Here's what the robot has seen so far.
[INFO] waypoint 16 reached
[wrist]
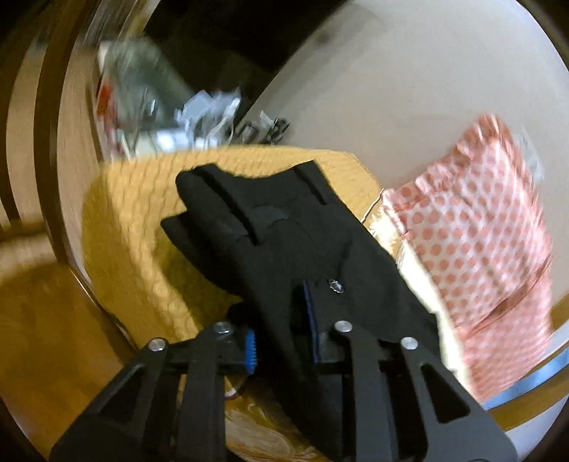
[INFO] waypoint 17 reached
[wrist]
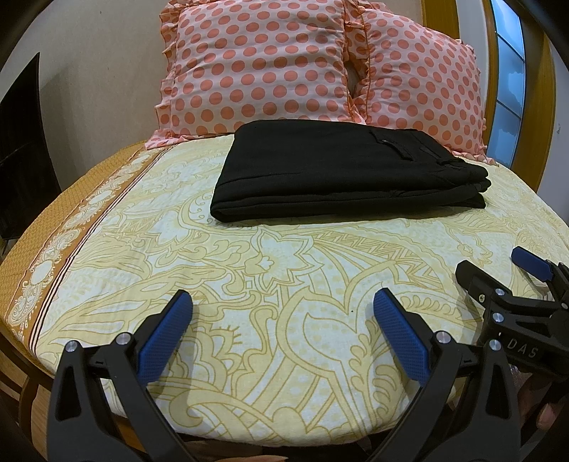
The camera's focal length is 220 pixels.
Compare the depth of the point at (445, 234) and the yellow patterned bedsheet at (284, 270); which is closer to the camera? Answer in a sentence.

Of the point at (445, 234) and the yellow patterned bedsheet at (284, 270), nearest the camera position is the yellow patterned bedsheet at (284, 270).

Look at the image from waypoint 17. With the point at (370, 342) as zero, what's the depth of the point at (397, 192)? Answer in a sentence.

How much farther the point at (397, 192) is than the point at (370, 342) from the camera: 7.7cm.

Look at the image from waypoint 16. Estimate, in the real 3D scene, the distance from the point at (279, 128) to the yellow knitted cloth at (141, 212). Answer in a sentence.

From the point at (279, 128) to the yellow knitted cloth at (141, 212) it is 63.0cm.

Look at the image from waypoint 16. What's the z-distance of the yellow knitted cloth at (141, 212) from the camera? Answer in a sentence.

The yellow knitted cloth at (141, 212) is at a depth of 11.1cm.

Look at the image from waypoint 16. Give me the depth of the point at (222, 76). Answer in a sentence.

The point at (222, 76) appears at a camera distance of 52.5cm.

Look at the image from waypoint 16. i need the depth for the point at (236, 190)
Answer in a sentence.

The distance from the camera to the point at (236, 190) is 12.0cm.

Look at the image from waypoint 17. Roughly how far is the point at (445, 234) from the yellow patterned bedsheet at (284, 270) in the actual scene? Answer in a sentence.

The estimated distance from the yellow patterned bedsheet at (284, 270) to the point at (445, 234) is 15.2cm.

